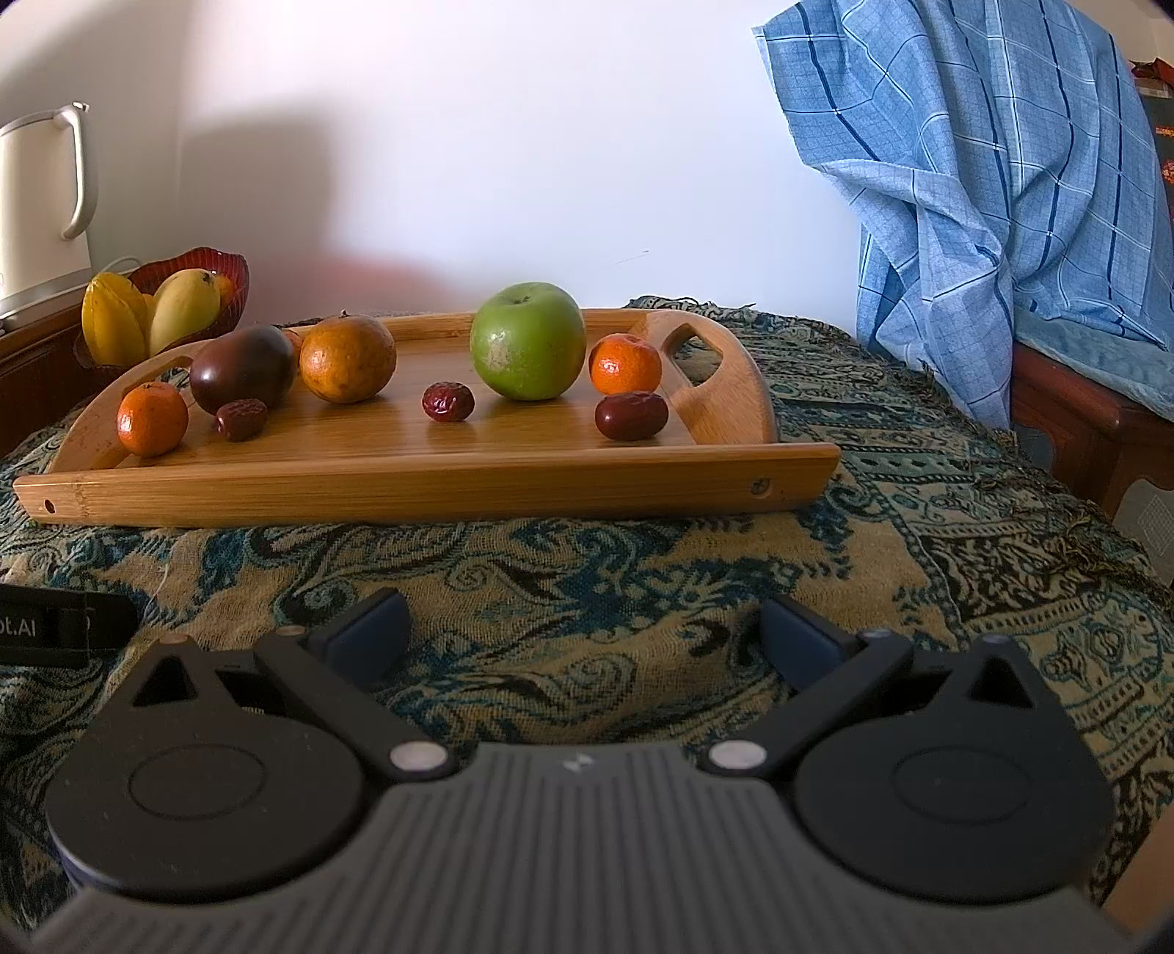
Suppose a robot must pull the wooden tray seen at [376, 459], not push it, so it ends up further off-centre in the image. Which side of the wooden tray seen at [376, 459] should the gripper hold, right or left? -> left
With x increasing rightward, is the step dx from the image centre to the blue checked cloth seen at [984, 137] positive? -> yes
